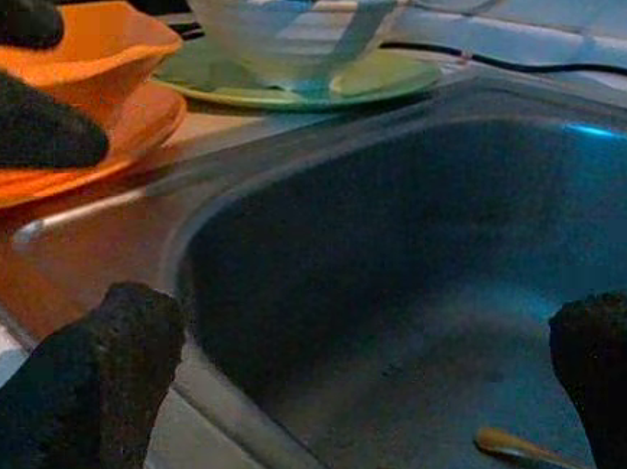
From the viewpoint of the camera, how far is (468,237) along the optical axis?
445 mm

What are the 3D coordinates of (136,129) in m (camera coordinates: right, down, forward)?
(-0.089, -0.053, 0.297)

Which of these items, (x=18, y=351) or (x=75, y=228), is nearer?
(x=18, y=351)

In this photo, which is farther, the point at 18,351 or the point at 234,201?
the point at 234,201

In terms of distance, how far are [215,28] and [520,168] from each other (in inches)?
9.38

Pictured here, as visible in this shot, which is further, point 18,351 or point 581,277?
point 581,277

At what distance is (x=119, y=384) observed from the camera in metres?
0.076

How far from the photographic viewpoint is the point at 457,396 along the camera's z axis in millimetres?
408

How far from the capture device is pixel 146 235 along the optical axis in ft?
0.791

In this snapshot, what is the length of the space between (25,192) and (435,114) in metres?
0.278

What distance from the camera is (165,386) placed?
9.4 cm

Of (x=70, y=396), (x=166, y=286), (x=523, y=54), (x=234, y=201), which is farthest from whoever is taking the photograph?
(x=523, y=54)

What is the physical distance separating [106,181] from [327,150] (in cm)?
12.7

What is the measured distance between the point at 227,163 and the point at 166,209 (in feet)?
0.199

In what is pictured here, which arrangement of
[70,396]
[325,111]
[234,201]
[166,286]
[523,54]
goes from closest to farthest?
[70,396]
[166,286]
[234,201]
[325,111]
[523,54]

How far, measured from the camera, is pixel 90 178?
0.255 m

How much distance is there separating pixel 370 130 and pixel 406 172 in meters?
0.040

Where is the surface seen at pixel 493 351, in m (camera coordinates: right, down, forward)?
(0.138, 0.090, 0.440)

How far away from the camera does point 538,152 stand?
42.0cm

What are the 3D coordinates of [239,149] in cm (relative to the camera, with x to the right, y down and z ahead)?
(-4.2, -4.8, 33.1)

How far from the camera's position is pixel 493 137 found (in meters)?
0.419

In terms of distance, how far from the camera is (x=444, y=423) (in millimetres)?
387

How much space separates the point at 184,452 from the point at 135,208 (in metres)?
0.143
